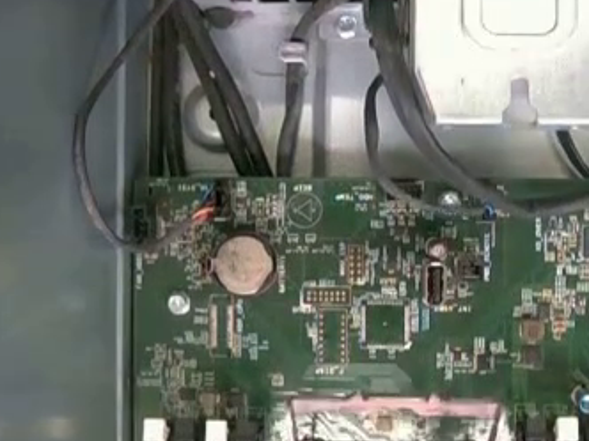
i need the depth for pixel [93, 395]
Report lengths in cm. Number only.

22.8

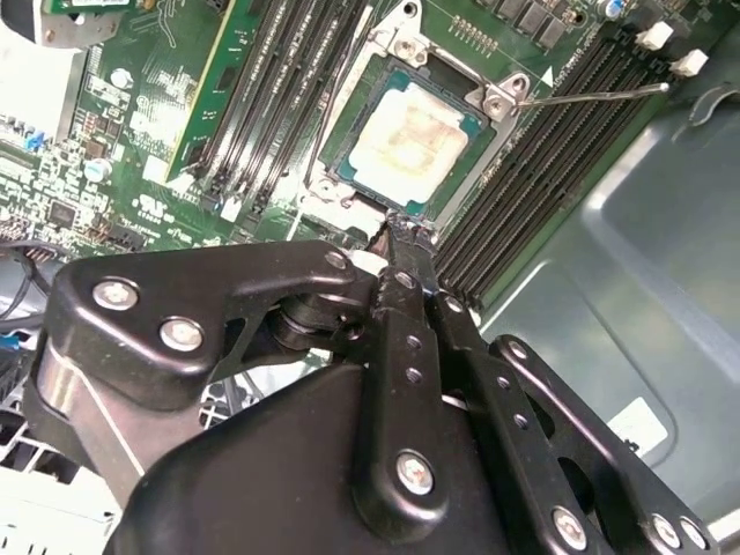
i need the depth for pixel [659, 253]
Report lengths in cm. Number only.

17.8

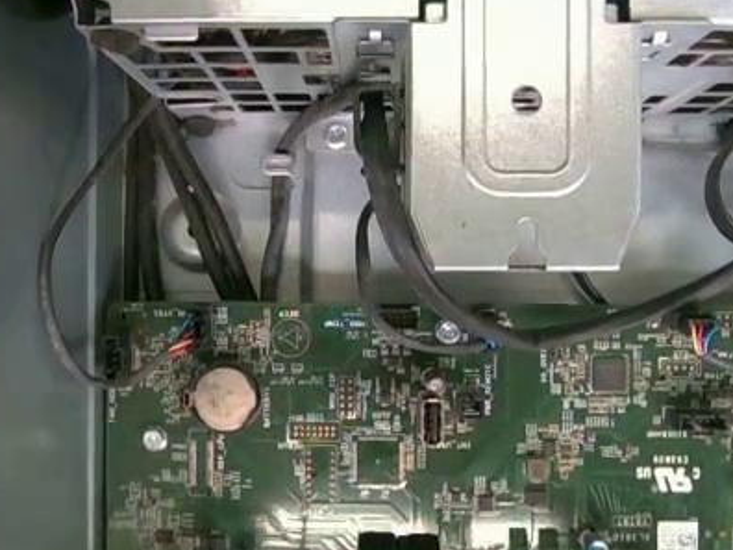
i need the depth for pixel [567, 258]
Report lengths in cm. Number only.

15.5

